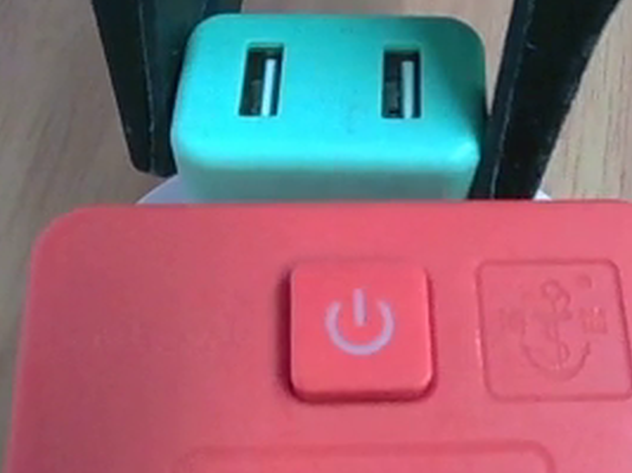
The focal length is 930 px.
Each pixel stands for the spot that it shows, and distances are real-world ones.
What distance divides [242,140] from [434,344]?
0.149 feet

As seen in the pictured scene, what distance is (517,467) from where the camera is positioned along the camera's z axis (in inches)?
2.94

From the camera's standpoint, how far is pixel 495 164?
113 mm

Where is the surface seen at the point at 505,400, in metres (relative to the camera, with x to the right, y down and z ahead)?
(0.016, 0.014, 0.077)

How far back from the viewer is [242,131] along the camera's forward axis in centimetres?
11.5

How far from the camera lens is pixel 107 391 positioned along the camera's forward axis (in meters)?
0.078

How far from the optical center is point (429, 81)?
11.8cm

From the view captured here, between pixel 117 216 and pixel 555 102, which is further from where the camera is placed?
pixel 555 102

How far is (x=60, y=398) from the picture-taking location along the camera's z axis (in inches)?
3.08

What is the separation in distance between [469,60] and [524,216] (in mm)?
41

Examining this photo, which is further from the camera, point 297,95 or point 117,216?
point 297,95

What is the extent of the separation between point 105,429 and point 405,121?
0.185ft

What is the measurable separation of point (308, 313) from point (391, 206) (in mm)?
13

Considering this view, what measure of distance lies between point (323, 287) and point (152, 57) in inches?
2.06

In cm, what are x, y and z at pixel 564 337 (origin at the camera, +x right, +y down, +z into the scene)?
(2.2, 0.9, 7.9)

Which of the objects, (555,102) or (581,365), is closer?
(581,365)

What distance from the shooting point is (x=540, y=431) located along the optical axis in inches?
2.99

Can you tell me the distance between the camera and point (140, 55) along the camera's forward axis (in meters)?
0.119

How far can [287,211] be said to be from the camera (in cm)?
8.5

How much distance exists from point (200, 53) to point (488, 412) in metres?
0.066

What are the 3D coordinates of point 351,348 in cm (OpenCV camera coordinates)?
(0.3, 0.9, 7.7)
